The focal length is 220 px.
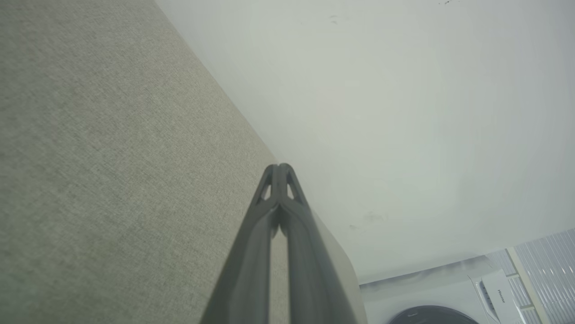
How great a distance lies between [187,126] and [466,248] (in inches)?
48.90

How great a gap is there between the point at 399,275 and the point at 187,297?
1249 mm

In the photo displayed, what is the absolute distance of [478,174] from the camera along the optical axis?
0.748m

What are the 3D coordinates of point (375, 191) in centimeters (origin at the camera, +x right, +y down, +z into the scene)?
(32.6, 14.5, 81.1)

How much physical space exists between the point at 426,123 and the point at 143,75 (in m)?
0.716

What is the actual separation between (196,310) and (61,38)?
0.246 metres

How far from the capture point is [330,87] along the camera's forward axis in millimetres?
611

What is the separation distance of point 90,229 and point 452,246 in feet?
4.101

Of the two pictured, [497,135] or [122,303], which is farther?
[497,135]

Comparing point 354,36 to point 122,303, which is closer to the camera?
point 122,303

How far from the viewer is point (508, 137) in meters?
0.668

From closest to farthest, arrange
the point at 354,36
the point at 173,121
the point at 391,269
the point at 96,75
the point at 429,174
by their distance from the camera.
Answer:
the point at 96,75 → the point at 173,121 → the point at 354,36 → the point at 429,174 → the point at 391,269

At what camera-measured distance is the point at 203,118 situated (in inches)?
11.39

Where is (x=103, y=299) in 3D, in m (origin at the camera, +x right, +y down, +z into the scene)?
(-0.113, 0.090, 0.126)

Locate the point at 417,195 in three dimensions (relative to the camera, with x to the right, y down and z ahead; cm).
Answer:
(48.4, 16.2, 81.4)

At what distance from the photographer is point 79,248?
126 mm

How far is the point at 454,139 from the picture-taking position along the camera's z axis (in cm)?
68.2

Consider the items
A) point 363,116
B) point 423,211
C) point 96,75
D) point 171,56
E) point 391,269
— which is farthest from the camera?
point 391,269

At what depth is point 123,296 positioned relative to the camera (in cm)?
13.6

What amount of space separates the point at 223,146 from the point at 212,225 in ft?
0.376

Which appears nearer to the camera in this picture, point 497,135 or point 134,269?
point 134,269

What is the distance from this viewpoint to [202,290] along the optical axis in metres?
0.184

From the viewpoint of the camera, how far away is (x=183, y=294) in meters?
0.169
